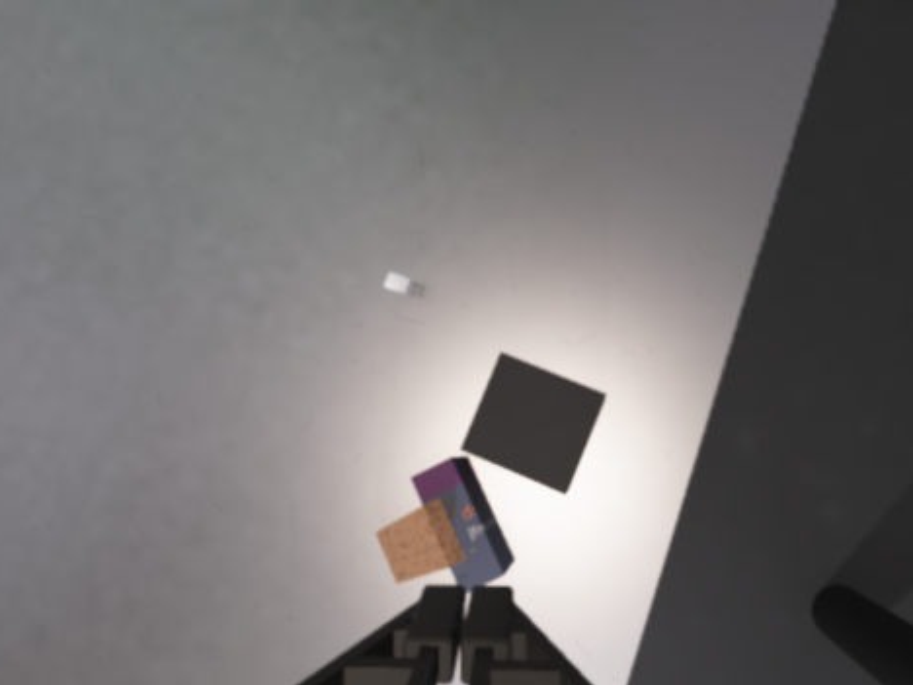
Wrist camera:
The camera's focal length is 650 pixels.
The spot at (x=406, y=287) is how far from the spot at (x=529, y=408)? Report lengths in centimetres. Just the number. 16.0
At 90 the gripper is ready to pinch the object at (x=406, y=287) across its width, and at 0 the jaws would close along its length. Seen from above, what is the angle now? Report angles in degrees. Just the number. 21
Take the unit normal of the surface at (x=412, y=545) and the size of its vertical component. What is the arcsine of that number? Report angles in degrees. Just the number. 38
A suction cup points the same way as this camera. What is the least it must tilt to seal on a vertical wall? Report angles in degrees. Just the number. 75
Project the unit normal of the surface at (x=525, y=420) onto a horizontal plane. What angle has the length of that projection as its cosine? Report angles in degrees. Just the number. 90
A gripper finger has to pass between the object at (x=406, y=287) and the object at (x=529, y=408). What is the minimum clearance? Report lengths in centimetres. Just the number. 9.5
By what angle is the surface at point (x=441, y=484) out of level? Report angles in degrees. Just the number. 0
